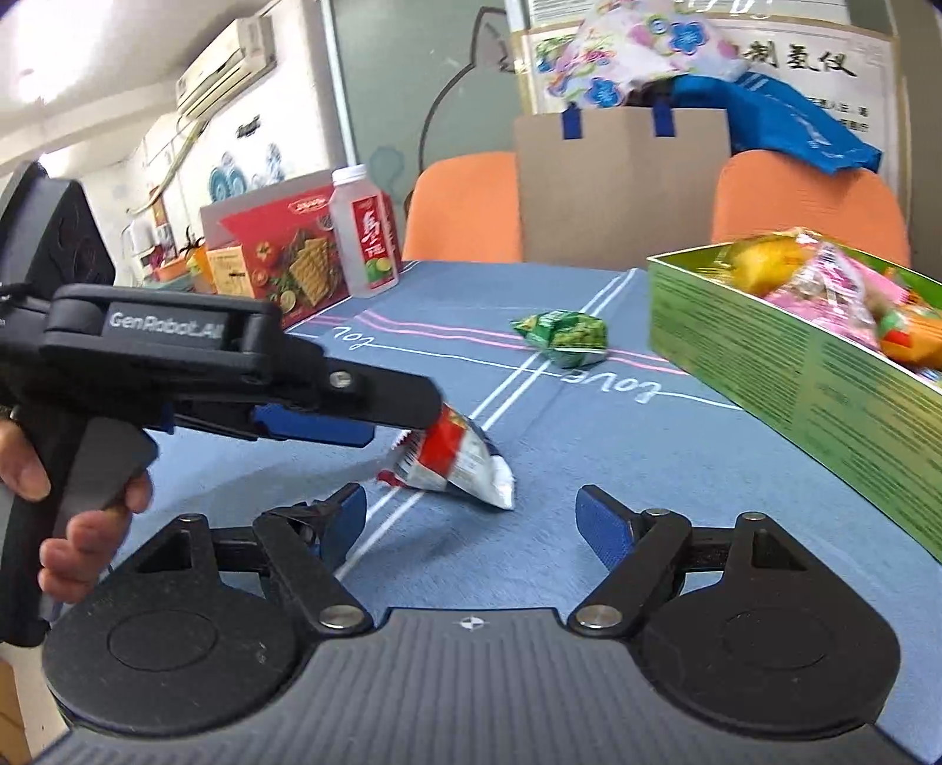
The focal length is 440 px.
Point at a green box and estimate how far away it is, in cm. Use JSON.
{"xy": [845, 405], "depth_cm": 14.6}
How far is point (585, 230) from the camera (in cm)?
76.5
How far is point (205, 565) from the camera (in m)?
0.062
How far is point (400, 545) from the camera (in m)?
0.180
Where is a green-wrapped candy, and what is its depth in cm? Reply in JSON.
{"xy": [570, 338], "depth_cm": 27.2}
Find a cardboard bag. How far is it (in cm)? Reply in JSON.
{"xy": [616, 187], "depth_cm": 70.4}
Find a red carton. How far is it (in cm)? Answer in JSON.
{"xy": [286, 237], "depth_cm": 43.0}
